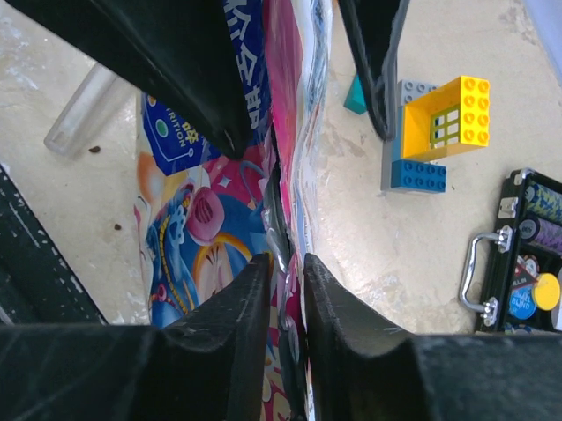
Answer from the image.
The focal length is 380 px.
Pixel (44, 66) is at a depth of 369 mm.
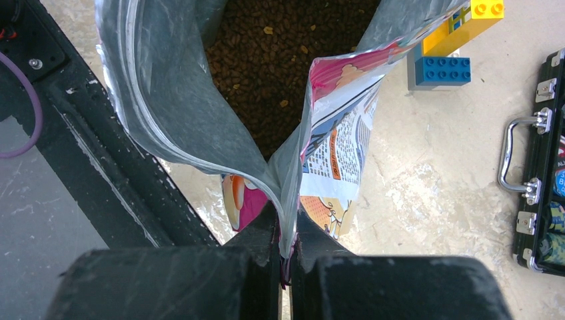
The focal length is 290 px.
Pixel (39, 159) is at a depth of 366 mm.
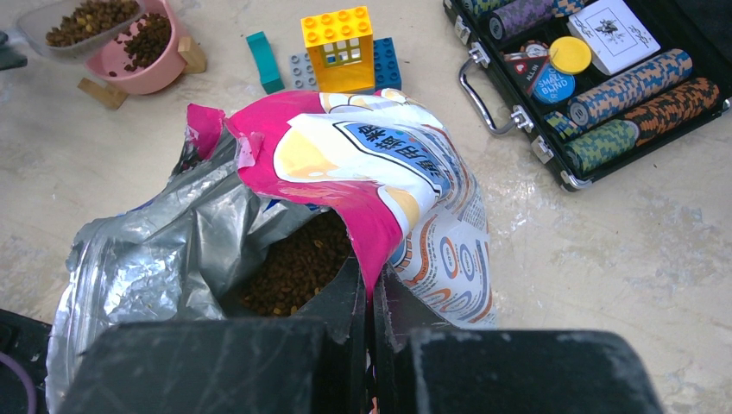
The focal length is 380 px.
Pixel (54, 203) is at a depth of 468 mm.
